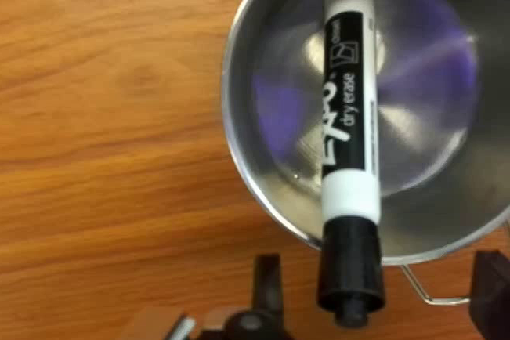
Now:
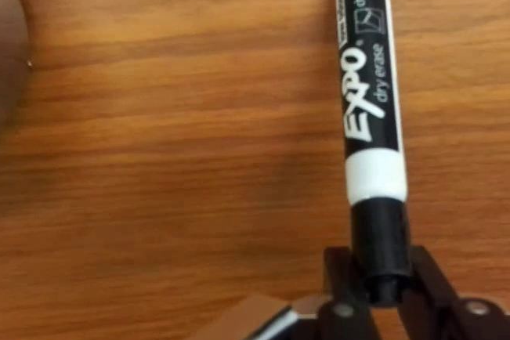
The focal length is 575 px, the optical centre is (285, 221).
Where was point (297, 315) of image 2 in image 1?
on the gripper
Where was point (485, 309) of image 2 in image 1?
on the gripper
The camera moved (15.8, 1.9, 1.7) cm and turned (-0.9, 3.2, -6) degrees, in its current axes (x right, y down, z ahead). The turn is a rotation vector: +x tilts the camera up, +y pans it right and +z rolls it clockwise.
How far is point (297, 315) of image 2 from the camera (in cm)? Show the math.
In image 1: it moves with the camera, so can't triangulate
Estimated depth: about 12.6 cm
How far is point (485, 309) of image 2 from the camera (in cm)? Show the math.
In image 1: it moves with the camera, so can't triangulate
Estimated depth: about 12.8 cm
